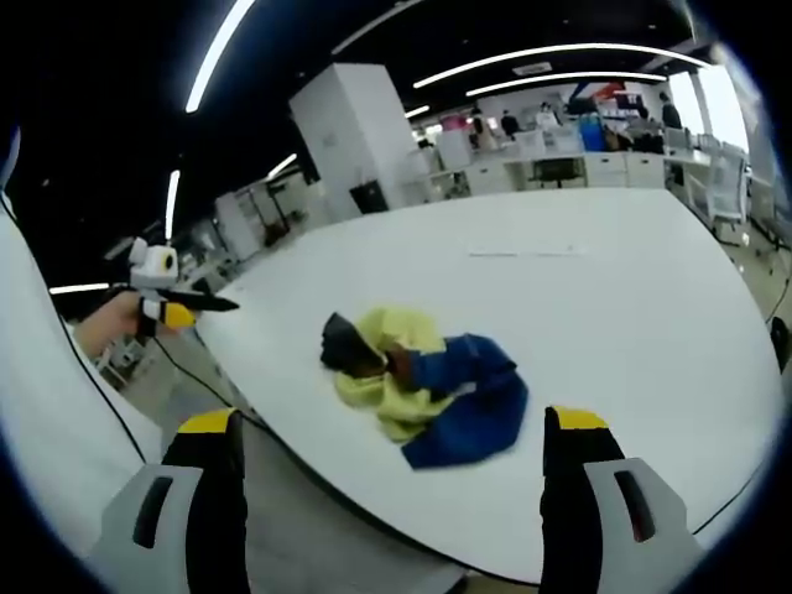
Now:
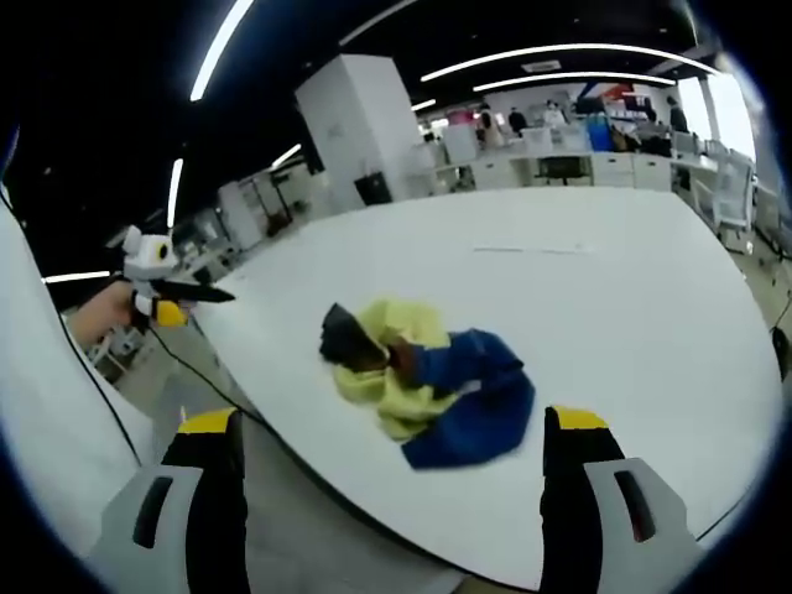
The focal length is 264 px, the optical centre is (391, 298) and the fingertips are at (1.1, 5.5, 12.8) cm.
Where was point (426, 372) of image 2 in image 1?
[422, 376]
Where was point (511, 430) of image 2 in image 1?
[506, 429]
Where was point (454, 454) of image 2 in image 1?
[451, 454]
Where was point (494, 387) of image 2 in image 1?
[488, 389]
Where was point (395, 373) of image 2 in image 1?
[393, 377]
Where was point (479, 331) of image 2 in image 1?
[473, 335]
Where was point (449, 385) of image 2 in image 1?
[445, 388]
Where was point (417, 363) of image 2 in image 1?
[414, 367]
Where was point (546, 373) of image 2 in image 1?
[541, 373]
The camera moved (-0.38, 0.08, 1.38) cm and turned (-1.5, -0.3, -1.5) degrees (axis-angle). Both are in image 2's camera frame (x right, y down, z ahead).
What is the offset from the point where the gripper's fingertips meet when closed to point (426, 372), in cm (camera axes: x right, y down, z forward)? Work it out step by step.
Same point in image 1: (422, 376)
Lens distortion: small
With the camera's turn undone = (422, 376) rotated by (1.5, 0.3, 1.5) degrees = (421, 369)
Parallax in x = 421 - 426 = -5 px, too small to triangulate
Depth by eye ≈ 28.8 cm
Right of the camera ≈ 3.9 cm
Down from the camera ≈ 8.4 cm
From the fingertips = (right, down, depth) - fingertips = (3.9, 8.4, 28.8) - (1.1, 5.5, 12.8) = (2.8, 2.9, 16.0) cm
If I closed now, would that point be between the fingertips? no
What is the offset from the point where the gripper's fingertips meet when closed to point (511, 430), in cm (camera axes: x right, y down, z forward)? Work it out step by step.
Same point in image 1: (506, 429)
Lens distortion: too large to triangulate
Depth by eye ≈ 22.5 cm
Right of the camera ≈ 12.3 cm
Down from the camera ≈ 13.5 cm
From the fingertips = (right, down, depth) - fingertips = (12.3, 13.5, 22.5) - (1.1, 5.5, 12.8) = (11.2, 8.0, 9.7) cm
If I closed now, would that point be between the fingertips? no
